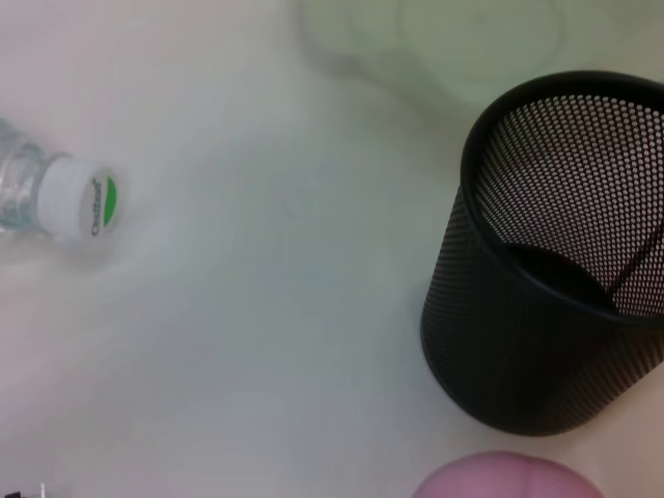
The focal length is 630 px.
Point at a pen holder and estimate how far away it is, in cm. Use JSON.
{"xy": [550, 301], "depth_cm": 15.5}
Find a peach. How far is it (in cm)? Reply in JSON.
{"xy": [508, 479], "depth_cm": 22.0}
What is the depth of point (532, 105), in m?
0.194
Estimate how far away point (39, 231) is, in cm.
25.3
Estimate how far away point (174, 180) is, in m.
0.298
